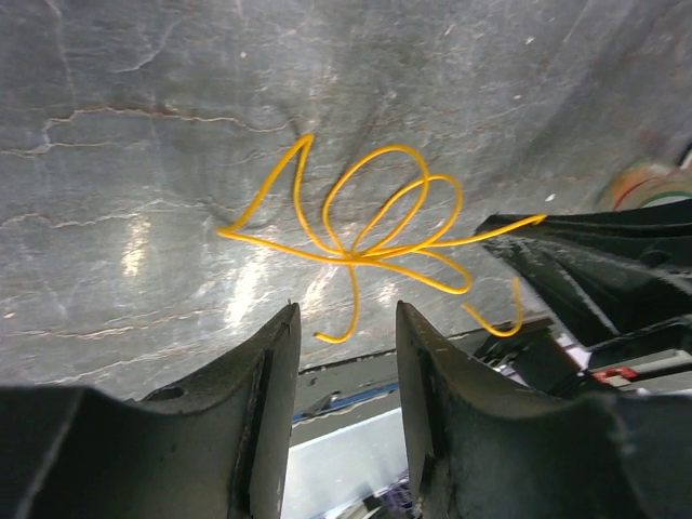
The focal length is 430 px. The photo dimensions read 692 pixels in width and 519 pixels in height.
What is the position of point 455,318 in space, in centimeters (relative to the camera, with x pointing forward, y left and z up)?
(35.1, -8.5, -4.8)

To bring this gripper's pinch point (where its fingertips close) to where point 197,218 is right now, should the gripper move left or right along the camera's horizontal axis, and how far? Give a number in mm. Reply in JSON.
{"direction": "left", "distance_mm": 52}

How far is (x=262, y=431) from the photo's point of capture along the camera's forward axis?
0.280 feet

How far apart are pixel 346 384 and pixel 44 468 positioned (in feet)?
1.016

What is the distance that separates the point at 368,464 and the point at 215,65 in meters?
0.578

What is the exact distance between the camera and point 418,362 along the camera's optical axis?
0.094 m

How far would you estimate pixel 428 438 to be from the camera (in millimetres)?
79

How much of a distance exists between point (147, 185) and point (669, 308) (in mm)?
200

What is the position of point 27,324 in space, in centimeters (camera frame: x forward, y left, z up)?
(14.3, 11.1, -2.2)

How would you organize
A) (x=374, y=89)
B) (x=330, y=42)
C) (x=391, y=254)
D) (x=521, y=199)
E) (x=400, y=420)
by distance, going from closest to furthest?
(x=330, y=42) < (x=374, y=89) < (x=391, y=254) < (x=521, y=199) < (x=400, y=420)

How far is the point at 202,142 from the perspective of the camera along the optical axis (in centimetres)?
12.9

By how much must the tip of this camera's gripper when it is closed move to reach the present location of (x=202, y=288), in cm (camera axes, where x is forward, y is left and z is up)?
(2.5, 5.9, 0.8)

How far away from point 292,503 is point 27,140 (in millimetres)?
526

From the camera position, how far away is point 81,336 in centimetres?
15.9

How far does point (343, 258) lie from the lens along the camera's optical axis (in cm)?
20.7

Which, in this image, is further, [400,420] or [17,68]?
[400,420]

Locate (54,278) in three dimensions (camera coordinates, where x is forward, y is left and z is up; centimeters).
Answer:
(13.6, 9.7, -0.6)

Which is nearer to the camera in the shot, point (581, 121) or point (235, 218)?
point (235, 218)

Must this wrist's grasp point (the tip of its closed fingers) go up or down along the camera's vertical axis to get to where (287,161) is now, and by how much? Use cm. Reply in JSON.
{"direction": "up", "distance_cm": 5.4}

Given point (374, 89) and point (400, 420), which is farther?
point (400, 420)

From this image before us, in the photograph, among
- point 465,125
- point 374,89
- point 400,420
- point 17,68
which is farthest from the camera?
point 400,420

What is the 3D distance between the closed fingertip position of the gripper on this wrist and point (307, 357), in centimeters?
12.7

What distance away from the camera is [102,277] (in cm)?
14.5

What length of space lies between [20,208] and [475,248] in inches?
9.26

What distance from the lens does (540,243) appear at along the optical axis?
19.6 cm

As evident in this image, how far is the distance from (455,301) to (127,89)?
0.870 feet

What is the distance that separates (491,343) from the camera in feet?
1.445
